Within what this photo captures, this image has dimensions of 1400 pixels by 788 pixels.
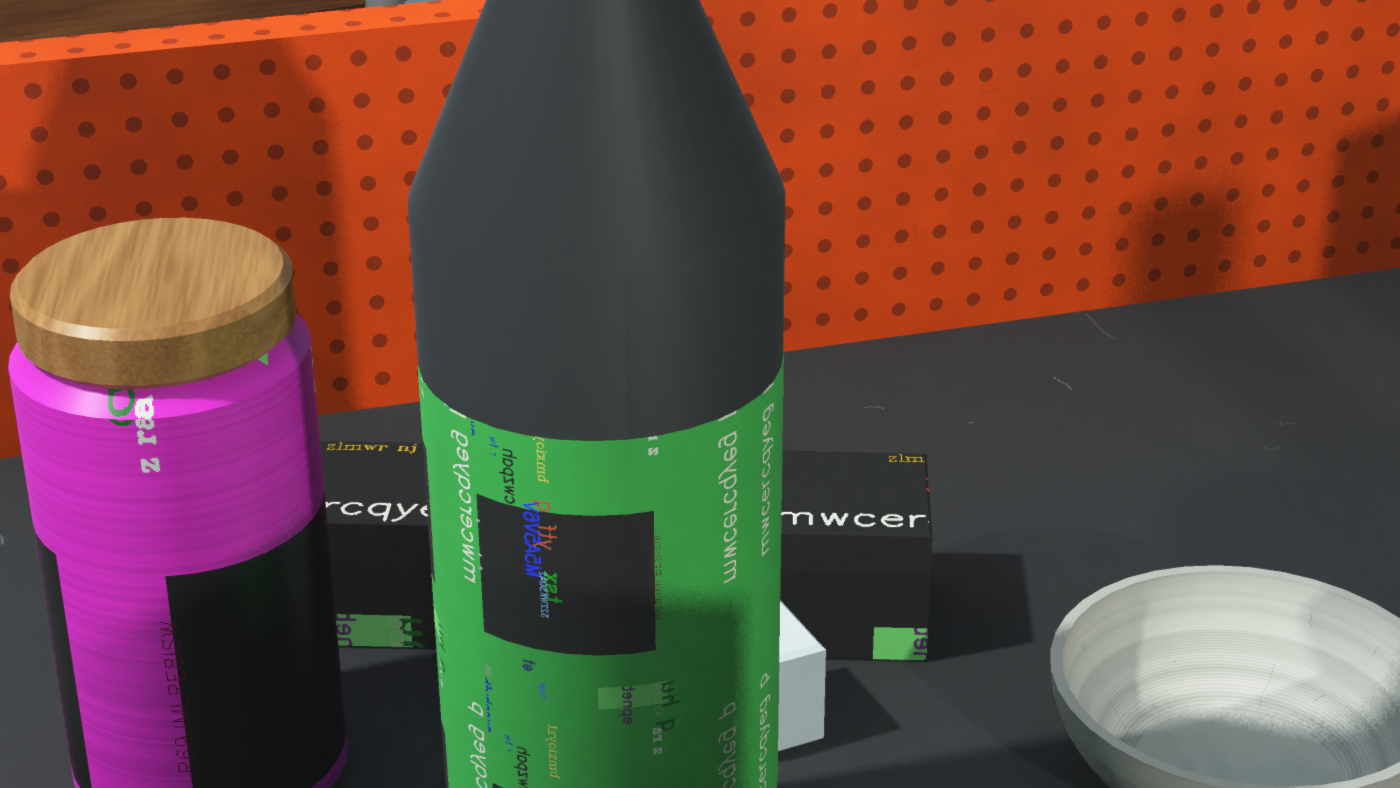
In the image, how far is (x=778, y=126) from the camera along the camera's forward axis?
78.7cm

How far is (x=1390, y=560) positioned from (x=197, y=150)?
380 mm

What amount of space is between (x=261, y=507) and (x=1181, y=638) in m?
0.250

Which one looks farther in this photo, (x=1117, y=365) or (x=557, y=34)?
(x=1117, y=365)

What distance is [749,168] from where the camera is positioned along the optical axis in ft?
1.524

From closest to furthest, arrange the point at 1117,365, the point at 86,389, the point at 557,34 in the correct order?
the point at 557,34
the point at 86,389
the point at 1117,365

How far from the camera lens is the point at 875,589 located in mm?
650

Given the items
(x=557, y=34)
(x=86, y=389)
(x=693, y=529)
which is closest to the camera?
(x=557, y=34)

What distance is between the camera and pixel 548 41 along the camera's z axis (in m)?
0.446

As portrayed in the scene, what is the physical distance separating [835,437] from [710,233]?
32.4 centimetres

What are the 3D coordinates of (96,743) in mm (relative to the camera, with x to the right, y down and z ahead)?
(-146, 84, 577)

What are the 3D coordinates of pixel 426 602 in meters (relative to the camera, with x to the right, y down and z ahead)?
(-0.075, 0.057, 0.660)

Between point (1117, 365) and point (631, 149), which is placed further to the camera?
point (1117, 365)

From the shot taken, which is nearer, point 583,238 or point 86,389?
point 583,238

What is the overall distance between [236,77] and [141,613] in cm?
22.9

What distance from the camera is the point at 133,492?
0.536 metres

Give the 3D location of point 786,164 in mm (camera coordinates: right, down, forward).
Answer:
(29, -76, 794)

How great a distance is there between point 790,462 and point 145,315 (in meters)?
0.212

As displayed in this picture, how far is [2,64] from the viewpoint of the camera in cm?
70.6

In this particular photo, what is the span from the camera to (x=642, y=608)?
0.485 meters

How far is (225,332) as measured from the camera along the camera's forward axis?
0.529 metres

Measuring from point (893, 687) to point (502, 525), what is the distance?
201 mm

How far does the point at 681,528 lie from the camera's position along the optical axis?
18.86 inches
